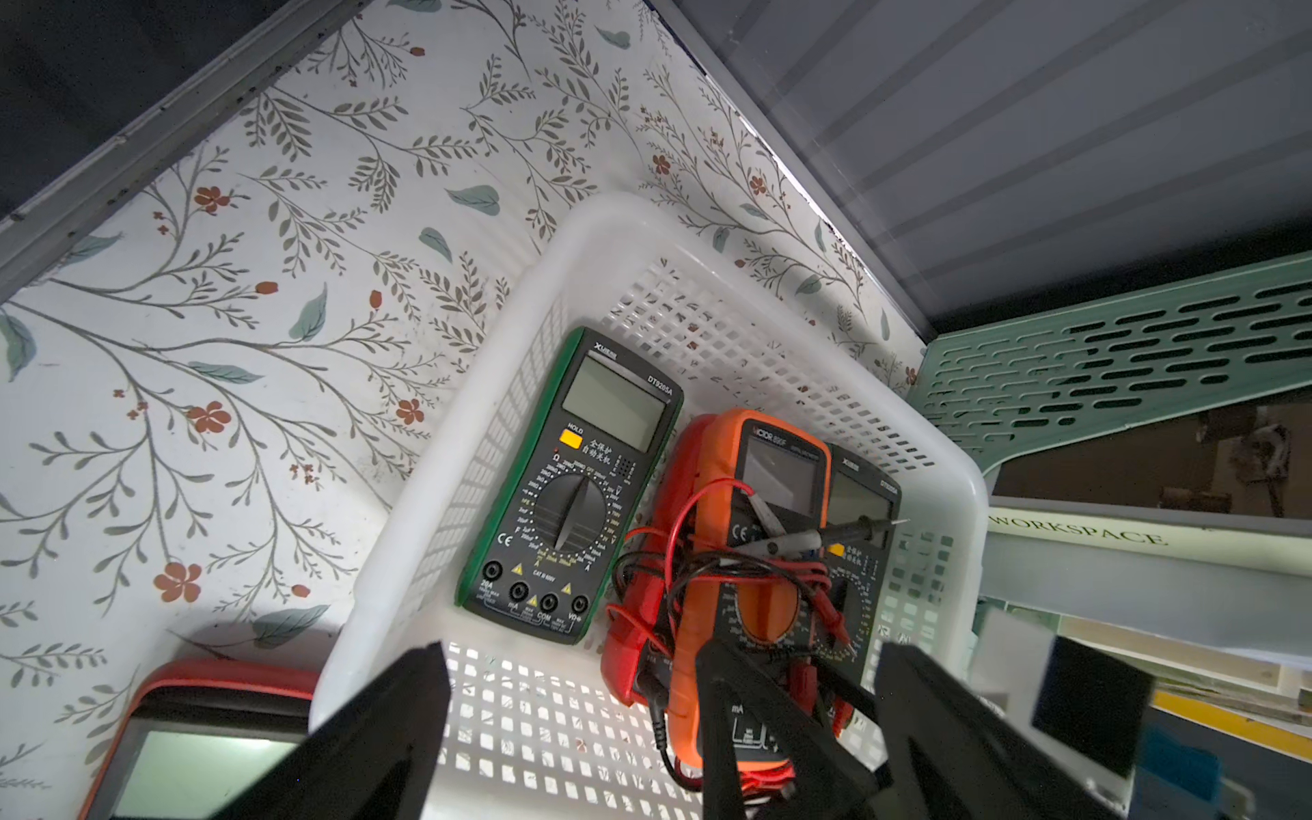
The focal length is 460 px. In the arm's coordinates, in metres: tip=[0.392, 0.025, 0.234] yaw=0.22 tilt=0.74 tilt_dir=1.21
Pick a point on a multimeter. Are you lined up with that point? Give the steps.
Multimeter: pixel (535, 573)
Where the gripper would land if it went straight down: (508, 544)
Error right in the picture ≈ 0.016 m
Error up in the picture ≈ -0.016 m
Picture right, in the arm's axes = (cos(yaw), sin(yaw)) = (cos(0.22), sin(0.22)) = (0.976, 0.218)
Picture up, in the arm's axes = (-sin(yaw), cos(yaw)) = (-0.218, 0.976)
Move = error right × picture right + error up × picture up = 0.016 × (0.976, 0.218) + (-0.016) × (-0.218, 0.976) = (0.019, -0.012) m
Target = tip + move = (0.392, 0.025) + (0.019, -0.012) = (0.411, 0.013) m
Length of the move = √(0.019² + (-0.012)²) = 0.022 m
Lined up (within 0.02 m)? 0.022 ≥ 0.02, so no
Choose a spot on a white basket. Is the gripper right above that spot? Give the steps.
White basket: pixel (544, 741)
Where the gripper would land if it went straight down: (508, 544)
Error right in the picture ≈ 0.013 m
Error up in the picture ≈ -0.081 m
Picture right, in the arm's axes = (cos(yaw), sin(yaw)) = (cos(0.22), sin(0.22)) = (0.976, 0.218)
Picture up, in the arm's axes = (-sin(yaw), cos(yaw)) = (-0.218, 0.976)
Move = error right × picture right + error up × picture up = 0.013 × (0.976, 0.218) + (-0.081) × (-0.218, 0.976) = (0.030, -0.076) m
Target = tip + move = (0.392, 0.025) + (0.030, -0.076) = (0.422, -0.051) m
Length of the move = √(0.030² + (-0.076)²) = 0.082 m
Lined up (within 0.02 m)? 0.082 ≥ 0.02, so no
